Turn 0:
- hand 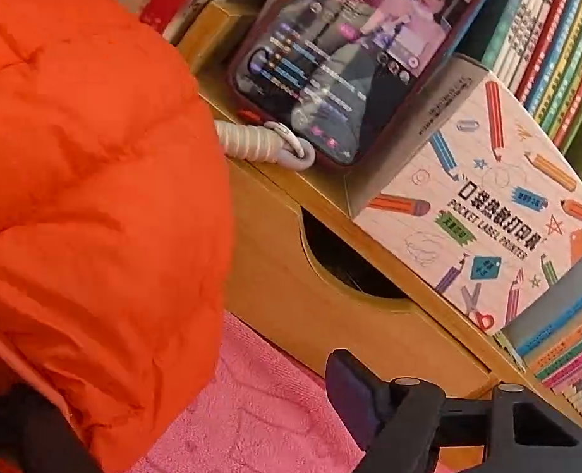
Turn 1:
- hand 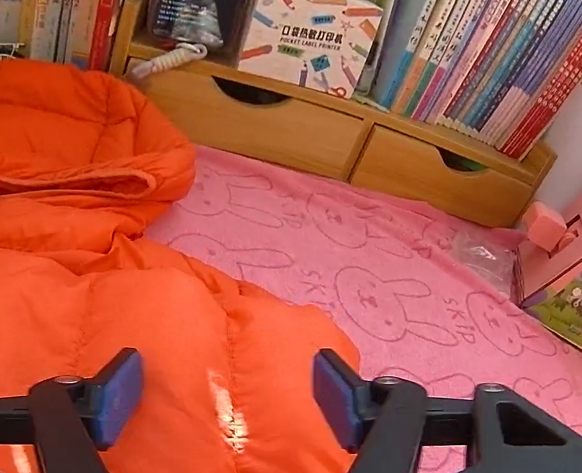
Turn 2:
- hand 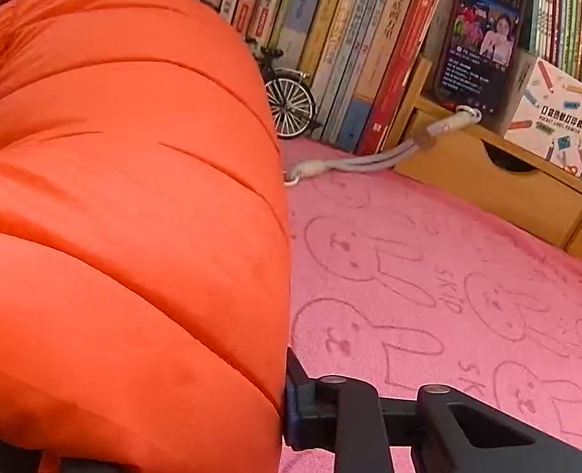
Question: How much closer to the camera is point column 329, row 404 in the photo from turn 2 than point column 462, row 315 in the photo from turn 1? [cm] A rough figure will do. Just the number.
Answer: 30

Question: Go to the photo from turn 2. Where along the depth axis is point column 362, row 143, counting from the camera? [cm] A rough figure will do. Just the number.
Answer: 48

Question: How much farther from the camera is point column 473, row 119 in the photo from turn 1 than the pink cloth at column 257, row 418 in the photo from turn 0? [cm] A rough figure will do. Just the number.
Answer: 30

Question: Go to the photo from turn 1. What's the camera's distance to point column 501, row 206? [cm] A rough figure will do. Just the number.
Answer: 53

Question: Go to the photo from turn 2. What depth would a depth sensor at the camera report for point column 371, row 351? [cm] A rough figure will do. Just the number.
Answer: 26

